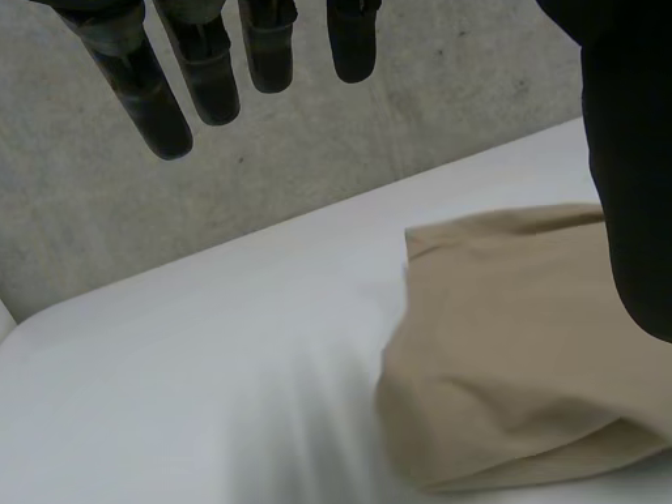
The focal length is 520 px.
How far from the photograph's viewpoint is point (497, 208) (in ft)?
1.769

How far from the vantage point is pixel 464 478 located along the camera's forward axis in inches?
10.31

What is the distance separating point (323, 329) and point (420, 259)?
11.3cm

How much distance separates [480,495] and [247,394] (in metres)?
0.198

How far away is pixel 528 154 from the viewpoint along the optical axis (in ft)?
2.240

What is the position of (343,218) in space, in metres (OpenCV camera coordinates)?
(0.010, -0.043, 0.678)

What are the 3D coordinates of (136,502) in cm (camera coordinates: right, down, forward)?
(-12.7, 16.0, 32.7)

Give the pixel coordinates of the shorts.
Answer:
(539, 347)

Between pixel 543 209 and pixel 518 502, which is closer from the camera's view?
pixel 518 502

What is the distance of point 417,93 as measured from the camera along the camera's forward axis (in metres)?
0.725

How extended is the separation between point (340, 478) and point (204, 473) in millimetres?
96

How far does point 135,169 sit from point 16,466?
39.5 centimetres

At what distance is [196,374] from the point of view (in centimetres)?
44.5

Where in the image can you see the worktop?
(148, 451)

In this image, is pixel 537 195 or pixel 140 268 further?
pixel 140 268

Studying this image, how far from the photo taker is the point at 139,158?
2.245 feet

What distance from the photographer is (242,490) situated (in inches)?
12.13

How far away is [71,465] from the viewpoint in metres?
0.383

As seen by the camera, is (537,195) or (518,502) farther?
(537,195)
